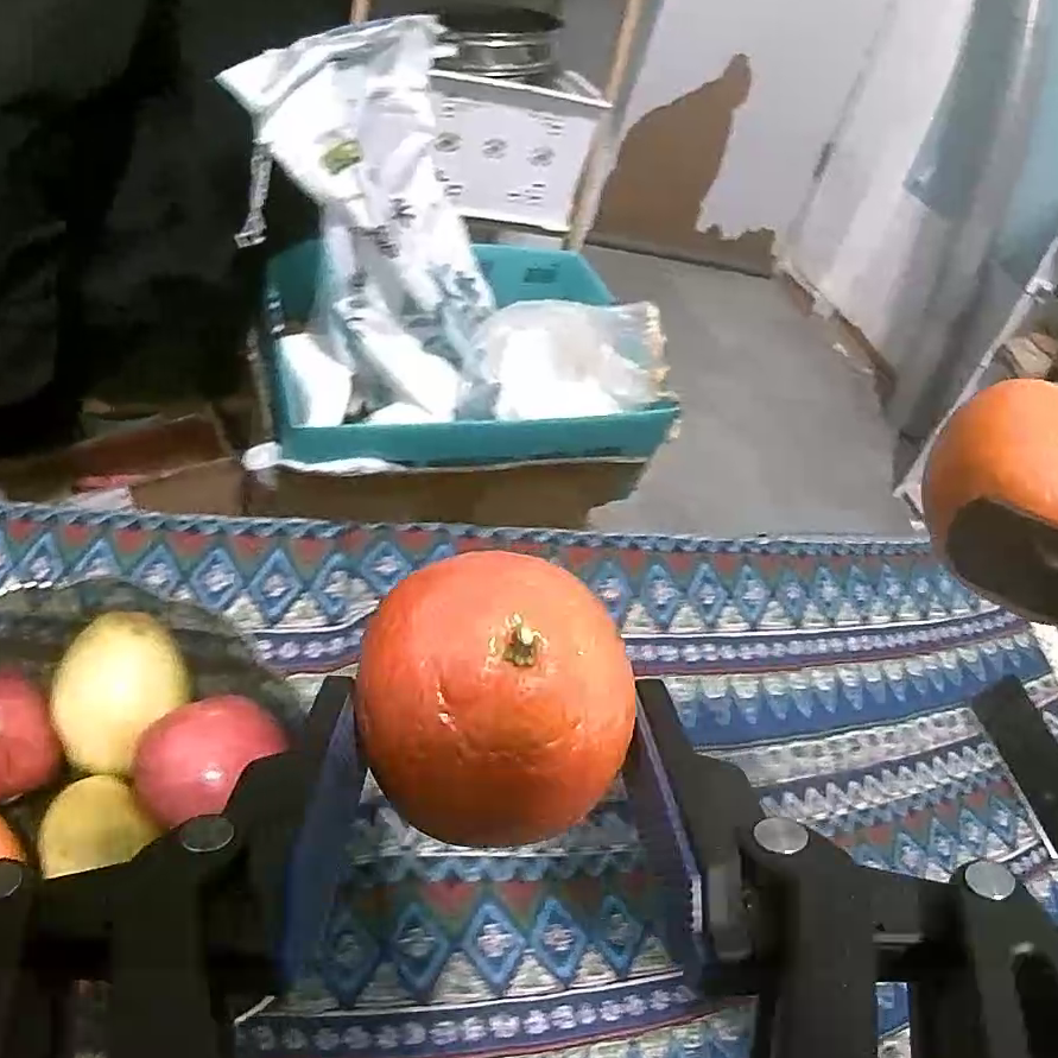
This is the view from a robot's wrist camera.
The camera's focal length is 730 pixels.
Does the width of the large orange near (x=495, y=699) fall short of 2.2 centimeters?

No

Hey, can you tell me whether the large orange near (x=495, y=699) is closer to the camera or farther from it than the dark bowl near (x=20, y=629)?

Closer

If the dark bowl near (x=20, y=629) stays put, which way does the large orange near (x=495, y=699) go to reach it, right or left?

Left

